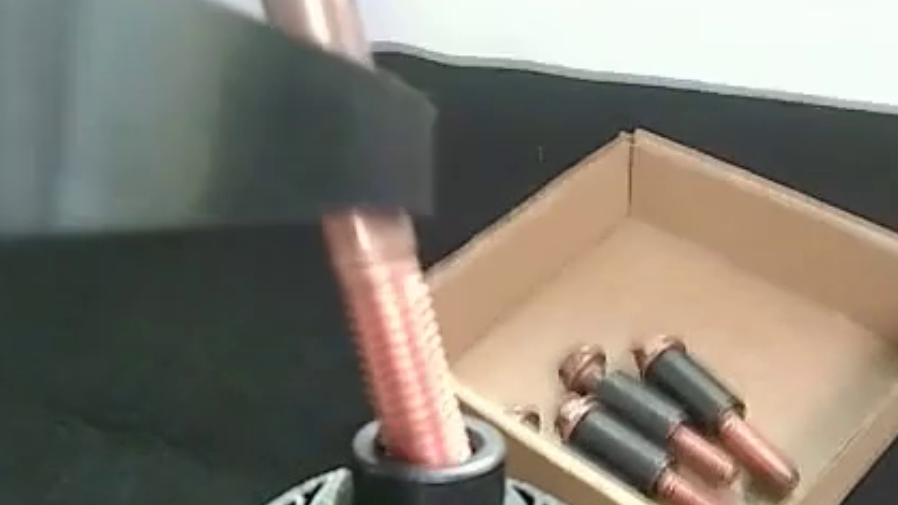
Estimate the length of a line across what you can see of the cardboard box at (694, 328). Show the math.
True size ≈ 17.1 cm
Opposite edges: (538, 194), (864, 473)
Apparent size = sqrt((864 - 538)^2 + (473 - 194)^2) = 429 px
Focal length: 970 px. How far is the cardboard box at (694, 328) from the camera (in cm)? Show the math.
Distance = focal length * true size / apparent size = 970 * 17.1 / 429 = 38.7 cm
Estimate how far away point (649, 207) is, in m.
0.445
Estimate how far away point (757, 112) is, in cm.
53.8
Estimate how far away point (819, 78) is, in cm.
50.6
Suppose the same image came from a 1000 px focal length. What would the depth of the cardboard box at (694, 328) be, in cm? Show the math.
Distance = focal length * true size / apparent size = 1000 * 17.1 / 429 = 39.9 cm
